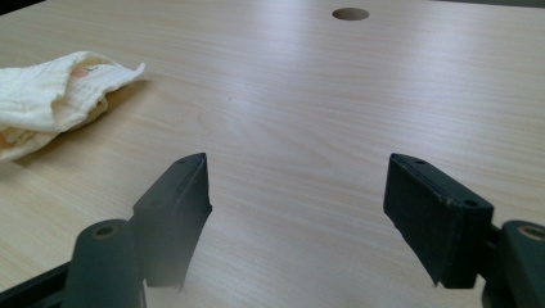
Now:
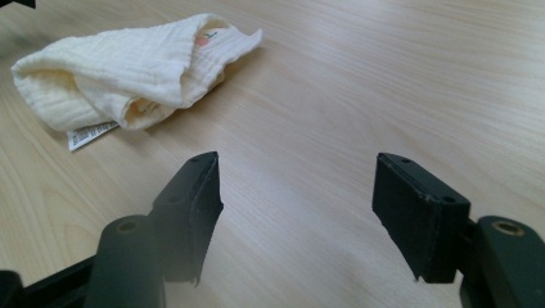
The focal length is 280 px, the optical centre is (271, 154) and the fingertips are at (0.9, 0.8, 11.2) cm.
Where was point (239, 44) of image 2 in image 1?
[121, 75]
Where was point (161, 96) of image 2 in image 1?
[29, 121]
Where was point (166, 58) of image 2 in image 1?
[38, 88]
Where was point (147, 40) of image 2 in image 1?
[18, 76]
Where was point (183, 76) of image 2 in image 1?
[57, 103]
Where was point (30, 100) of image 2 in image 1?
out of view
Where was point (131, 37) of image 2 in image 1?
[2, 75]
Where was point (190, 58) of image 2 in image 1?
[65, 87]
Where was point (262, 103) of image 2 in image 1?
[146, 123]
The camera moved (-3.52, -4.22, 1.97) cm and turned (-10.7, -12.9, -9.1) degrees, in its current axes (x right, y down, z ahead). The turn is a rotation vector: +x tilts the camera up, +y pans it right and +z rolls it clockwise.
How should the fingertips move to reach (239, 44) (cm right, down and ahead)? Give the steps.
In image 1: (121, 75)
Lens distortion: small
Without the rotation = (121, 75) rotated by (10.7, 12.9, 9.1) degrees = (204, 6)
Disparity in y = 6 - 44 = -38 px
Pixels from centre = 6 - 154 = -148 px
Depth = (focal length · move down - pixels from centre · move ahead) / disparity = (280 · (-4.22) - (-148) · 1.97) / (-38) = (-1181.6 - (-291.56)) / (-38) = -890.04 / (-38) = 23.4 cm
Right of the camera = (x - centre x) · depth / focal length = (239 - 271) · 23.4 / 280 = -2.7 cm
Down from the camera = (y - centre y) · depth / focal length = (44 - 154) · 23.4 / 280 = -9.2 cm
From the fingertips = (right, down, depth) - fingertips = (-2.7, -9.2, 23.4) - (0.9, 0.8, 11.2) = (-3.6, -10.0, 12.2) cm
Between the fingers? no
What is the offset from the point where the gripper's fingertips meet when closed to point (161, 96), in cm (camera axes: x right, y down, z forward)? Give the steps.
In image 1: (29, 121)
Lens distortion: small
Without the rotation = (29, 121) rotated by (10.7, 12.9, 9.1) degrees = (125, 45)
Disparity in y = 45 - 96 = -51 px
Pixels from centre = 45 - 154 = -109 px
Depth = (focal length · move down - pixels from centre · move ahead) / disparity = (280 · (-4.22) - (-109) · 1.97) / (-51) = (-1181.6 - (-214.73)) / (-51) = -966.87 / (-51) = 19.0 cm
Right of the camera = (x - centre x) · depth / focal length = (161 - 271) · 19.0 / 280 = -7.5 cm
Down from the camera = (y - centre y) · depth / focal length = (96 - 154) · 19.0 / 280 = -3.9 cm
From the fingertips = (right, down, depth) - fingertips = (-7.5, -3.9, 19.0) - (0.9, 0.8, 11.2) = (-8.4, -4.7, 7.8) cm
Between the fingers? no
